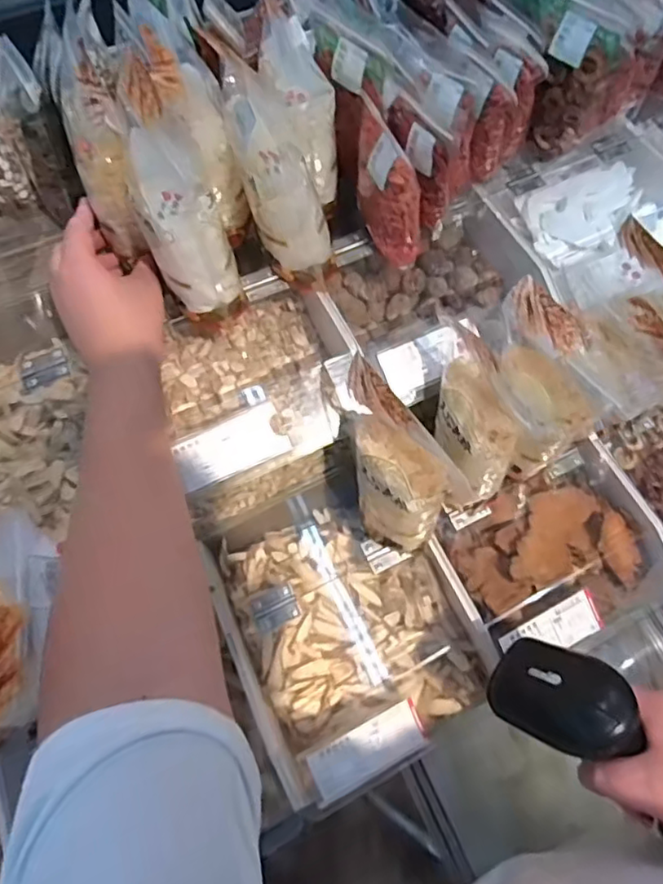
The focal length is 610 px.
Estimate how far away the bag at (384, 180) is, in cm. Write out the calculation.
Edges: (363, 92), (402, 269)
True size ≈ 15.7 cm
Apparent size = √((402 − 363)² + (269 − 92)²) = 181 px
Depth = focal length × true size ÷ apparent size = 610 × 15.7 ÷ 181 = 52.9 cm
